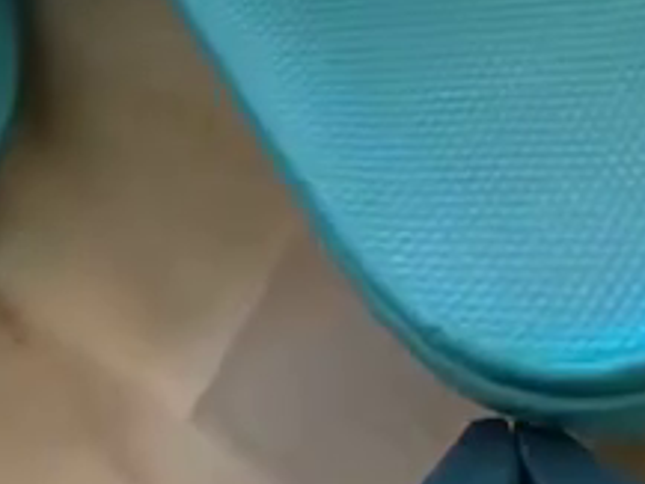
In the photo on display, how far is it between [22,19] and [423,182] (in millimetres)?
109

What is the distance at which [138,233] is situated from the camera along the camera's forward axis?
6.48 inches

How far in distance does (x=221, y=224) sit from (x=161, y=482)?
4.1 centimetres

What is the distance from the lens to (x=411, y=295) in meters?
0.113

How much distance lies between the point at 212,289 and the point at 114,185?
0.029 meters

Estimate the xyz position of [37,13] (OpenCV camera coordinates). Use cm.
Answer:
(-5.4, -4.3, 19.3)

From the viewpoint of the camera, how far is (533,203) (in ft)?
0.368

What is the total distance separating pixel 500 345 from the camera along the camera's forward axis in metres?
0.107

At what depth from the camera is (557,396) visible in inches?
4.06

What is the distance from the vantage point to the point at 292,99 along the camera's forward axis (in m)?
0.130

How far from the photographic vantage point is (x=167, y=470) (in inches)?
5.78

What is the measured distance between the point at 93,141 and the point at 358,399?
2.80 inches

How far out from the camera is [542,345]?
0.346ft

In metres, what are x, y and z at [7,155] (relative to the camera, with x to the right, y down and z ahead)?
(-0.056, -0.015, 0.183)

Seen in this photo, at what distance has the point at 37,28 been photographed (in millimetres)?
192

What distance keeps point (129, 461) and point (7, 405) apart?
0.027 metres

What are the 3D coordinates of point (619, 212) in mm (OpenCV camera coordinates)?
(34, -3, 108)
